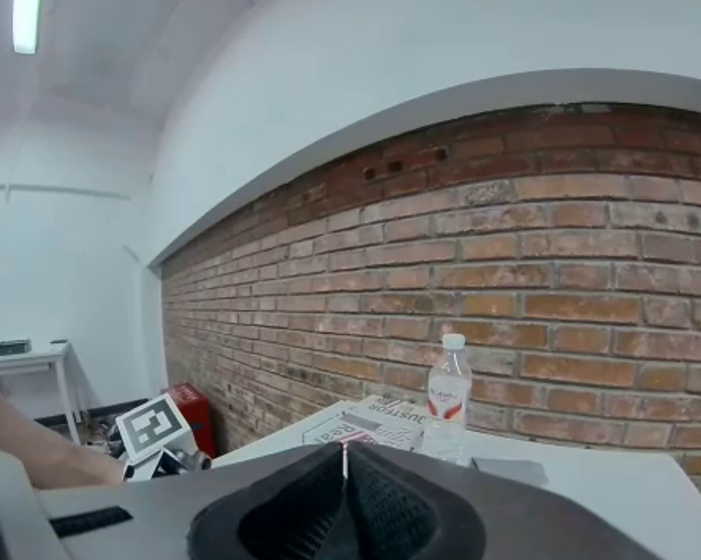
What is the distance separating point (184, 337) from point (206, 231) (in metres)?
0.81

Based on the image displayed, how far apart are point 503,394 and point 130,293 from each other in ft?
9.36

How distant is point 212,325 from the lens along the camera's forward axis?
117.8cm

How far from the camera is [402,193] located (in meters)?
0.59

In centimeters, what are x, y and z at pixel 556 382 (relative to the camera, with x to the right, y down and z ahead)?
(39.5, 17.5, 34.7)

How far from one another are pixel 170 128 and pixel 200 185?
169.9cm

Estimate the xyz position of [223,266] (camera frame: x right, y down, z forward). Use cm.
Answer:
(-63.2, -8.3, 112.5)

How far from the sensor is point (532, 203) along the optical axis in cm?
41.4

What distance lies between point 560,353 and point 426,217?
1.304 feet

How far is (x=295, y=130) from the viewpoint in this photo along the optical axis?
0.63 metres

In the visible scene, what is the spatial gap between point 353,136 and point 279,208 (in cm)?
41.9

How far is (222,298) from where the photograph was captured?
111.5cm

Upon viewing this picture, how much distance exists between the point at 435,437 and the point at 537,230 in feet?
1.39

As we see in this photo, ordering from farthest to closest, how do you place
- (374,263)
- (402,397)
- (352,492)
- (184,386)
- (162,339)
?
1. (162,339)
2. (184,386)
3. (374,263)
4. (402,397)
5. (352,492)

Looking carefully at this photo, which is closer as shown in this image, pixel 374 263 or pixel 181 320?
pixel 374 263

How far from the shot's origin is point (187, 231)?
1184mm

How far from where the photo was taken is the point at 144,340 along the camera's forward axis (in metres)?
1.85

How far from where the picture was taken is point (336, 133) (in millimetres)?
551

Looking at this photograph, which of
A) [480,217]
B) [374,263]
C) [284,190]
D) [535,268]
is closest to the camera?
[535,268]

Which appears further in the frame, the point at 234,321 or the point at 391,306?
the point at 234,321

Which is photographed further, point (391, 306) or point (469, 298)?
point (391, 306)

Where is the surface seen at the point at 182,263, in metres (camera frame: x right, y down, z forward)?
(-1.236, -0.164, 1.572)

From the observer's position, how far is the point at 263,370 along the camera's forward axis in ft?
2.84
